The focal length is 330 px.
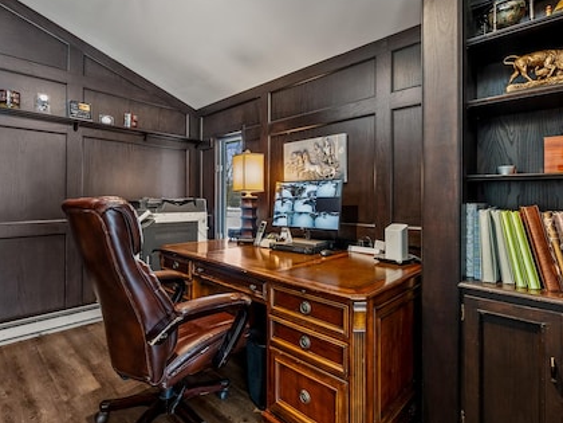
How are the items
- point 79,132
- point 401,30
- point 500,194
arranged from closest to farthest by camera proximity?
point 500,194 → point 401,30 → point 79,132

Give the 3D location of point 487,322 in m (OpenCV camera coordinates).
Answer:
(0.92, 0.49, 1.47)

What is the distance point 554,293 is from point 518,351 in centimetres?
29

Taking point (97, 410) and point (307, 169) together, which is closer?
point (97, 410)

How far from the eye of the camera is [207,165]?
415 centimetres

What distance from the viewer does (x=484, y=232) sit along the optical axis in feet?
4.95

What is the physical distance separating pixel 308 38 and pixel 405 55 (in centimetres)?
75

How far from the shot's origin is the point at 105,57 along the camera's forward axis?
350cm

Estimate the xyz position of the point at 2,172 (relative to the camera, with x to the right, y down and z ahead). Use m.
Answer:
(-2.42, -0.35, 3.01)

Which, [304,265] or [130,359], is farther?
[304,265]

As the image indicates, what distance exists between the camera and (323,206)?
7.53 ft

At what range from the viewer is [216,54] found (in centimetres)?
306

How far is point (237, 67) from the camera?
3.13m

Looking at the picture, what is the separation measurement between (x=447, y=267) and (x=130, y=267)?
1.41 metres

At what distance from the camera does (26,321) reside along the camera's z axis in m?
3.11

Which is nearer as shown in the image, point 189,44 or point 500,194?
point 500,194

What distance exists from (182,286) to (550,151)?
6.94 feet

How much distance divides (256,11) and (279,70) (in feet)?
2.02

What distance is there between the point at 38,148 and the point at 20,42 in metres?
0.95

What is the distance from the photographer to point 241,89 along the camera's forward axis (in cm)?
348

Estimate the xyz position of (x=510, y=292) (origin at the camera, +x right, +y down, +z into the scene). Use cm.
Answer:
(98, 34, 139)

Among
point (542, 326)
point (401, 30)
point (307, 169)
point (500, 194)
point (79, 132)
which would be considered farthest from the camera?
point (79, 132)

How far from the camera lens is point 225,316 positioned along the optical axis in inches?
79.8
